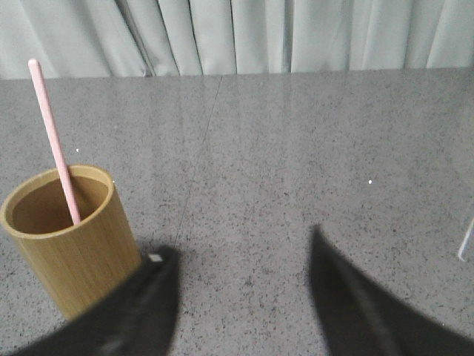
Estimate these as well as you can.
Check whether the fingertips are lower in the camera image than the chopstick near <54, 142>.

Yes.

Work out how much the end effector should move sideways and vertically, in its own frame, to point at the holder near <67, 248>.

Left: 4.8 inches, down: 2.8 inches.

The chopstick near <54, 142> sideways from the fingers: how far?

Left: 5.8 inches.

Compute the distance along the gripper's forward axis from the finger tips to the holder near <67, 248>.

4.8 inches.

